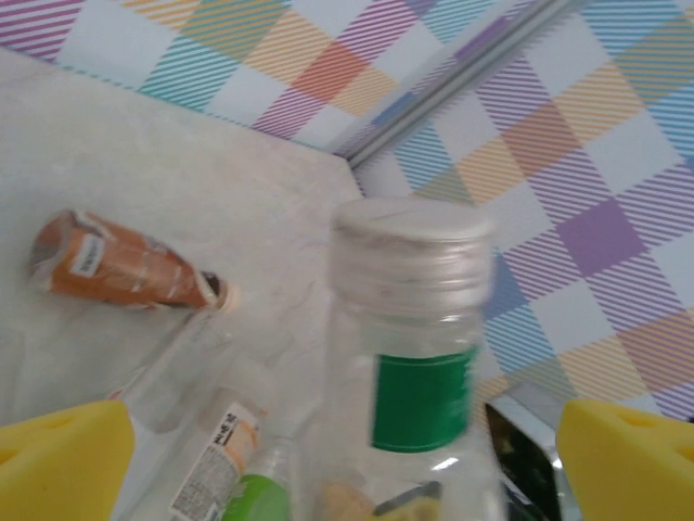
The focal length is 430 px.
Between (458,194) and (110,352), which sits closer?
(110,352)

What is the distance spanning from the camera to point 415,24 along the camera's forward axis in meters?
0.58

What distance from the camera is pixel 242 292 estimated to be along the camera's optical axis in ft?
1.47

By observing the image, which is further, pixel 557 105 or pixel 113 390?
pixel 557 105

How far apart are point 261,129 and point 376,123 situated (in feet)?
0.75

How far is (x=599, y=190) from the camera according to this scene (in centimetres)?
61.3

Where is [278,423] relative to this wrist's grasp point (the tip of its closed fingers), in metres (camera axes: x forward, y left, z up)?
(0.309, 0.060, -0.118)

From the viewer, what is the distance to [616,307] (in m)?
0.60

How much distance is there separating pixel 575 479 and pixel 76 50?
1.696 feet

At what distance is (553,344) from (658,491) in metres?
0.65

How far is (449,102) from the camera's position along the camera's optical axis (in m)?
0.73

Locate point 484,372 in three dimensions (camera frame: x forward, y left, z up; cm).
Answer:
(70.8, -23.9, -18.5)

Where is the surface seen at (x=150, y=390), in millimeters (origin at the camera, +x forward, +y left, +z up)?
(322, 145, -98)

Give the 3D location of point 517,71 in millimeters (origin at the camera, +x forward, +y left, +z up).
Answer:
(673, -282, 304)

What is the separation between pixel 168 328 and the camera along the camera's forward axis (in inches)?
14.23

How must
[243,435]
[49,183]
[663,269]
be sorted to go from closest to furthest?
[243,435] < [49,183] < [663,269]

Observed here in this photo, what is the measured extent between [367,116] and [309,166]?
5.74 inches

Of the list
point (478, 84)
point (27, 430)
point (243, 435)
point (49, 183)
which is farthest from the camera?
point (478, 84)

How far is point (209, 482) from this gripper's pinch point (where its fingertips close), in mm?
221

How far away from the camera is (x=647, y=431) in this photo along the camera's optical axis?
73 millimetres

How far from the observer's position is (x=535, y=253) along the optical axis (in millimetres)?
663

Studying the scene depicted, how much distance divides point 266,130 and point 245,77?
0.12 m

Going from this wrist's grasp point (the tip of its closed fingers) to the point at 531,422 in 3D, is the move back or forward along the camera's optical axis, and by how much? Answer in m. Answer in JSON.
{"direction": "forward", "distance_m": 0.076}

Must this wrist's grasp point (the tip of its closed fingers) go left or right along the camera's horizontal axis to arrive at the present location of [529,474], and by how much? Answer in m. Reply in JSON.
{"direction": "right", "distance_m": 0.079}

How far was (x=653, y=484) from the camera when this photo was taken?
0.07 m

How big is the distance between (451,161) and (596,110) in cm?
22.4
